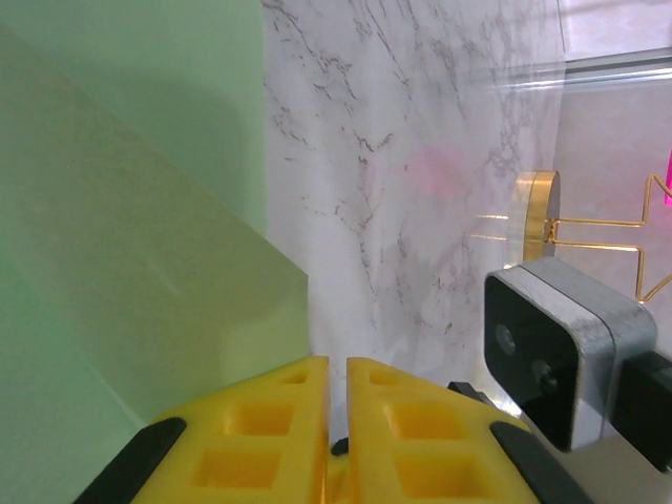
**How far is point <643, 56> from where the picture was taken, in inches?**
~24.0 inches

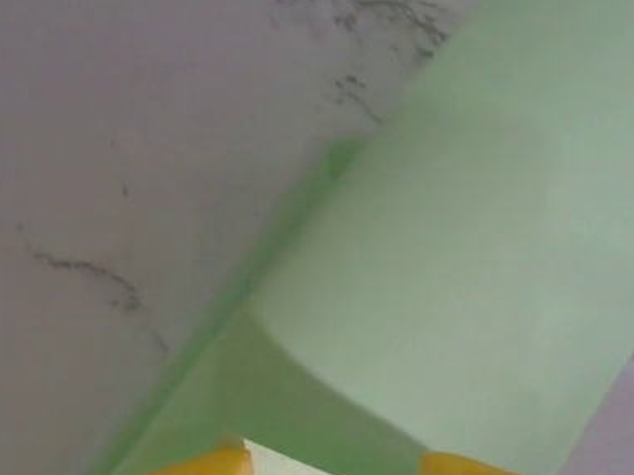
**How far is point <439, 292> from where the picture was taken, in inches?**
~4.7 inches

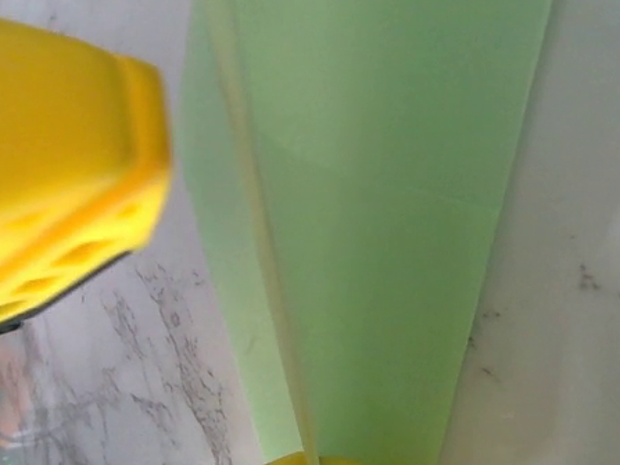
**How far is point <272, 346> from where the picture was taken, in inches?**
~4.5 inches

